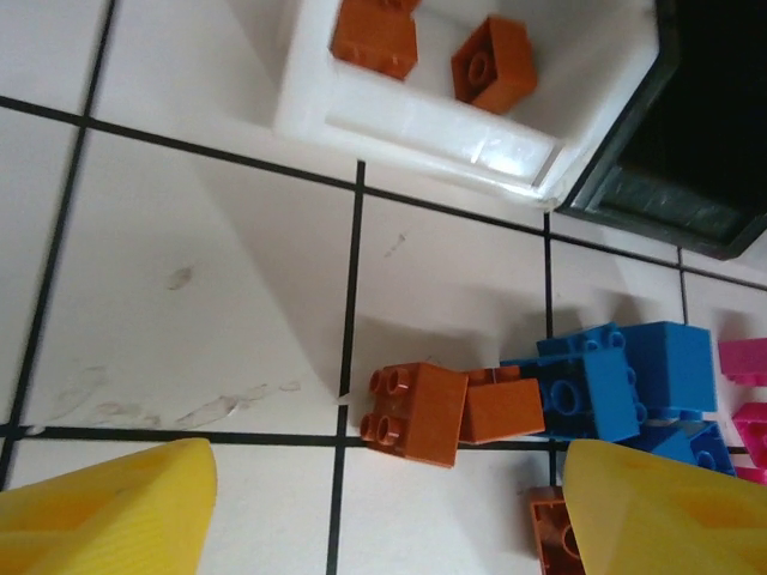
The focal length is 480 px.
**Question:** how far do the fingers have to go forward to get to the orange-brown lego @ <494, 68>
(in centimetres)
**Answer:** 15.6 cm

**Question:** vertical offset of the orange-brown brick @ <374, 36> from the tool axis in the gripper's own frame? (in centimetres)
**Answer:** 7.9 cm up

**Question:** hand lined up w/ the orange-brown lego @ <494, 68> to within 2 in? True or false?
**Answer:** false

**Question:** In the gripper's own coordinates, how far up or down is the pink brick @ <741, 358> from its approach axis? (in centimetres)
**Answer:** 7.8 cm down

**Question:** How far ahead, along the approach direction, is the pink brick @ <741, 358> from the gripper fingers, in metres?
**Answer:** 0.149 m

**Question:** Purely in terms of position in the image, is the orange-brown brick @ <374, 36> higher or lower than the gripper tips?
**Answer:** higher

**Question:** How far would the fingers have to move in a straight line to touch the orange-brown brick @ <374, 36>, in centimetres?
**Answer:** 14.9 cm

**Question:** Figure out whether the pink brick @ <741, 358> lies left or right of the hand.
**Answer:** right

